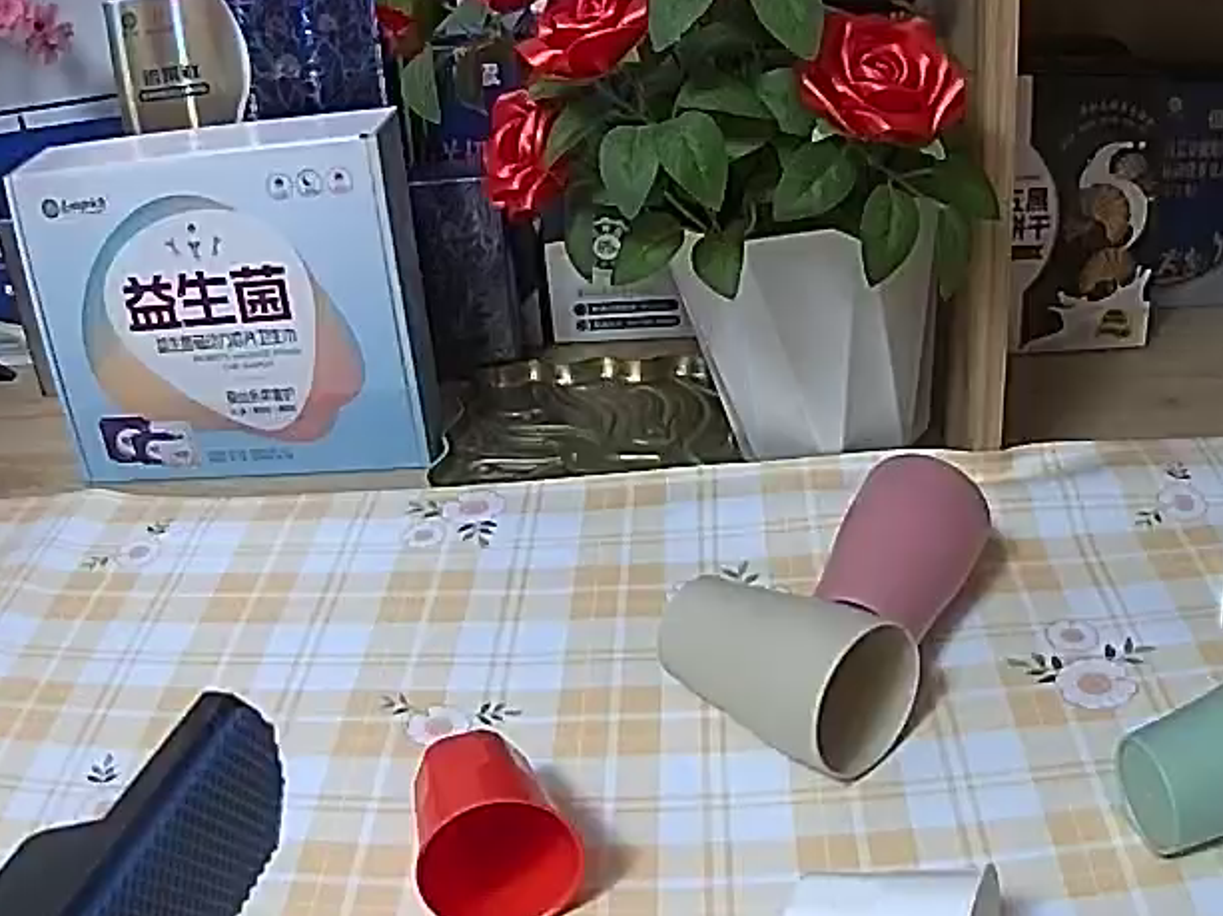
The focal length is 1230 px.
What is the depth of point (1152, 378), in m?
0.896
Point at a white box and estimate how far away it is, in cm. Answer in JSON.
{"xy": [228, 282], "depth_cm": 74.1}
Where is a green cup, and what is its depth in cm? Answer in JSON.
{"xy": [1202, 767], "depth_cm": 43.3}
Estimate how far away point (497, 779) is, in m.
0.432
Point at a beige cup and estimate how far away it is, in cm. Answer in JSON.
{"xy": [826, 677], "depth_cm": 47.5}
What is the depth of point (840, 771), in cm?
50.6
